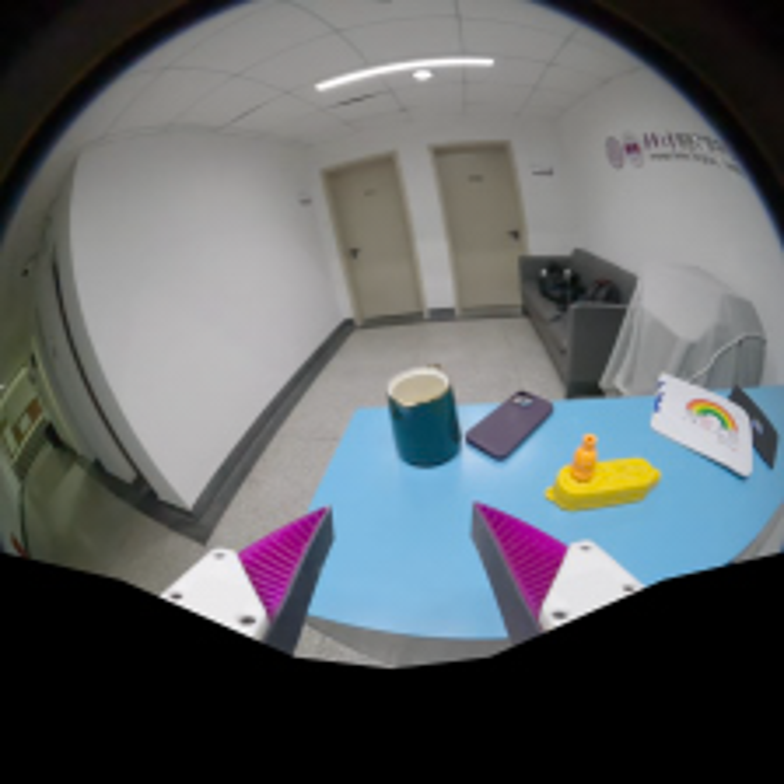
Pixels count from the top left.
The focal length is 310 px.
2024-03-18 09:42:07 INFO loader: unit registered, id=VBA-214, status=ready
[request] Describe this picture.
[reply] A fisheye view shows a gripper in front of a blue table holding a mug, a phone-like slab, a yellow object with an orange piece on it and a rainbow-printed item, with a sofa and two doors behind.
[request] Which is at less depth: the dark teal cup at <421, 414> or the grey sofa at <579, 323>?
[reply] The dark teal cup
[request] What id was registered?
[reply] VBA-214
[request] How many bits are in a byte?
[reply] Eight bits
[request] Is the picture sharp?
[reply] No, it looks rather soft, and fine details such as the wall lettering are blurry.
